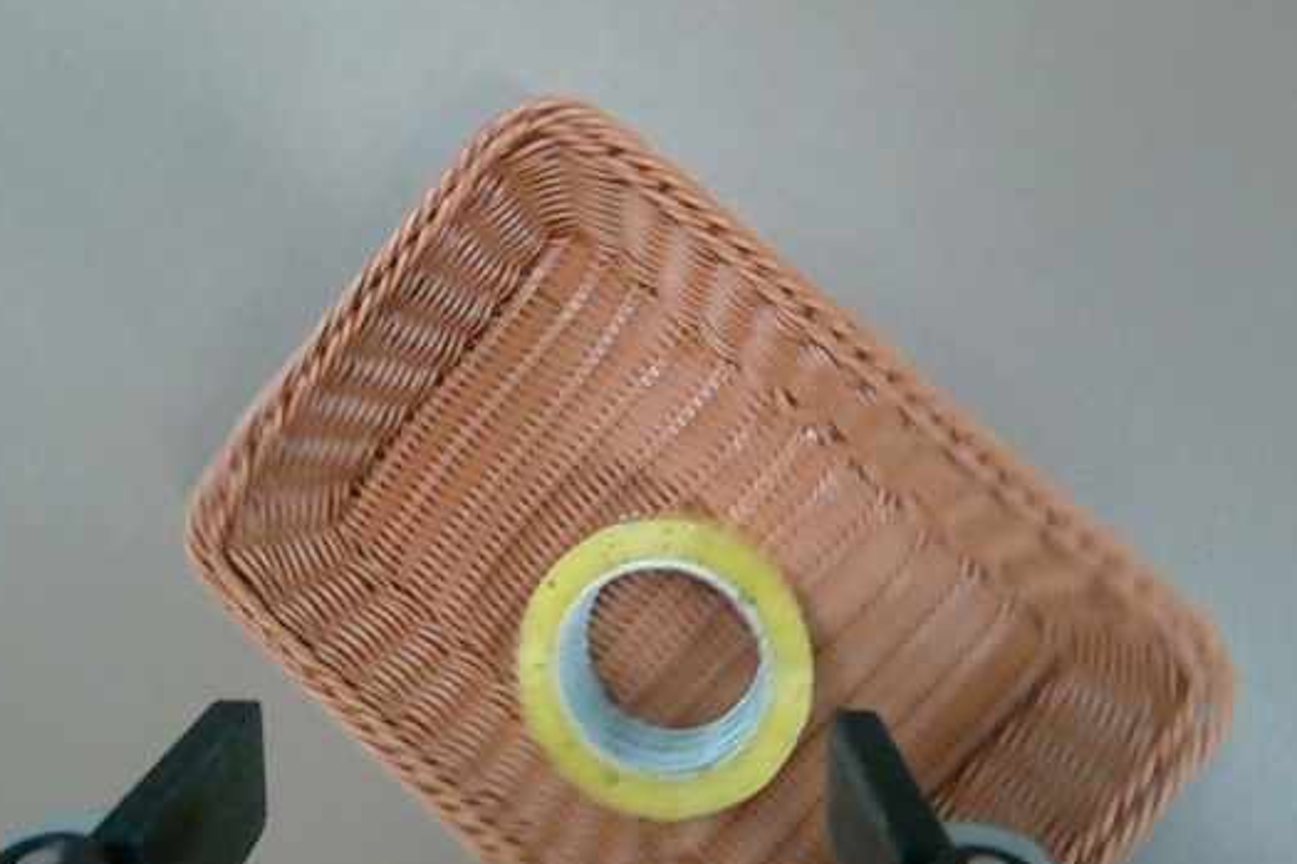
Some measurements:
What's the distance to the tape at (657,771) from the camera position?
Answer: 36.5 cm
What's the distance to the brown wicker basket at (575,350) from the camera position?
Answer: 41.7 cm
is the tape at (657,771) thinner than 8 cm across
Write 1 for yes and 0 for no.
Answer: 0
